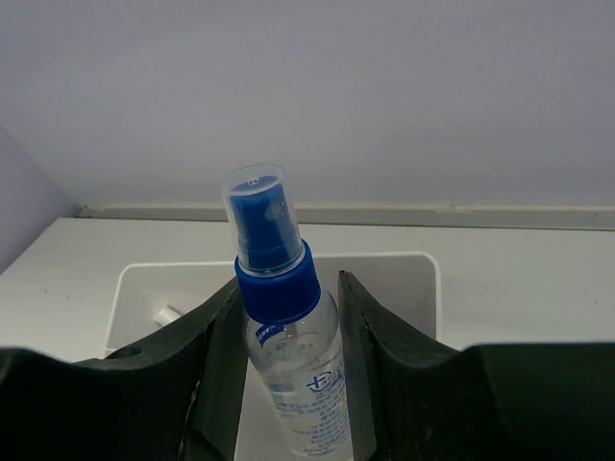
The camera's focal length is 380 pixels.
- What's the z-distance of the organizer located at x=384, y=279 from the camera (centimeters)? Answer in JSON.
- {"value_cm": 19.2}
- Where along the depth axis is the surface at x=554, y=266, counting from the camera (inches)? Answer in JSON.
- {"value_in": 11.6}
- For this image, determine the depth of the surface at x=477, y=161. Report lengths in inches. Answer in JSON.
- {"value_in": 13.4}
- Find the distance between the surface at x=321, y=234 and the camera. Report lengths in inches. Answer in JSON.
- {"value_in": 15.8}
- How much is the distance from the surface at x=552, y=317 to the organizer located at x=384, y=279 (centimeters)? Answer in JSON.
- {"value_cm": 16.0}
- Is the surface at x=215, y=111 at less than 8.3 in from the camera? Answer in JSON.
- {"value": false}
